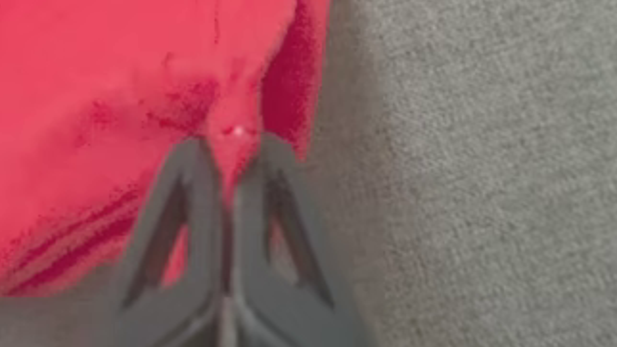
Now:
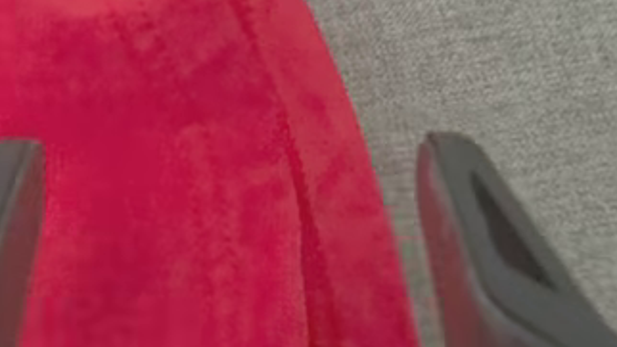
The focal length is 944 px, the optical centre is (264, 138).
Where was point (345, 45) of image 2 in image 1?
out of view
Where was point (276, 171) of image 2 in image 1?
out of view
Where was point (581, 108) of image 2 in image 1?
out of view
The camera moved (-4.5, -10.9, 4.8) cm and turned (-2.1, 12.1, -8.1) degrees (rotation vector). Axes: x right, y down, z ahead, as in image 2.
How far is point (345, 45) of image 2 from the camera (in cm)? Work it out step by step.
Same point in image 1: out of view, so can't triangulate
Estimated depth ≈ 17.1 cm
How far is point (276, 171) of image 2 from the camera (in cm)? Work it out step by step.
Same point in image 1: out of view, so can't triangulate
Estimated depth ≈ 15.6 cm
